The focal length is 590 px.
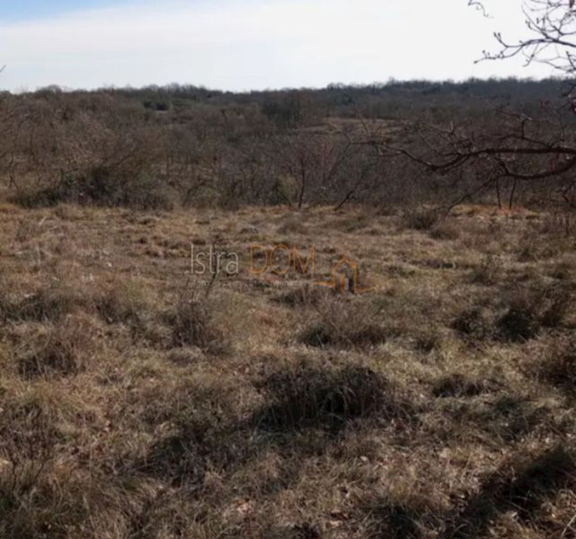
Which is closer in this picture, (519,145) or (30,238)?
(519,145)

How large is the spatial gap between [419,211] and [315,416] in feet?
25.7

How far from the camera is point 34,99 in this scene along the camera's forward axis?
25.5m

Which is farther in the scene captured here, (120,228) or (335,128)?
(120,228)

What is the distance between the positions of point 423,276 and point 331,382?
3.64 metres

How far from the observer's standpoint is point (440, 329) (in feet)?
16.1

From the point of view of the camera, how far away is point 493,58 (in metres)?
3.36

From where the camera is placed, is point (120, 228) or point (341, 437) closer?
point (341, 437)

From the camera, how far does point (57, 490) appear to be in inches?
103

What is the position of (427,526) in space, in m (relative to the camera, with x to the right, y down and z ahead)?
(0.60, 1.11, 2.54)

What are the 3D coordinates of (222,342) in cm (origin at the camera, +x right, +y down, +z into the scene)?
(-49, 55, 444)

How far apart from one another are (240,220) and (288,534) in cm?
884

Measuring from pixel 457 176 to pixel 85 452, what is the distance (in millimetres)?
2948

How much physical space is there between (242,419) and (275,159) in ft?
44.5

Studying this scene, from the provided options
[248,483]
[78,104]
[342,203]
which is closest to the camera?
[248,483]

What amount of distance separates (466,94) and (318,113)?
19.9 meters

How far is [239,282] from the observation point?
21.4ft

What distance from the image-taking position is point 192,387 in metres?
3.71

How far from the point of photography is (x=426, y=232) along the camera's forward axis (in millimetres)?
10023

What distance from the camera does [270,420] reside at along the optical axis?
3.43 metres

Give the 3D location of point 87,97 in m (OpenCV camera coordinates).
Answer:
(-10.96, -9.40, 32.12)

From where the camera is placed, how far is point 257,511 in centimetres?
263

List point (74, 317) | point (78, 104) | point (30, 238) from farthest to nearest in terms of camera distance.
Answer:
point (78, 104) → point (30, 238) → point (74, 317)
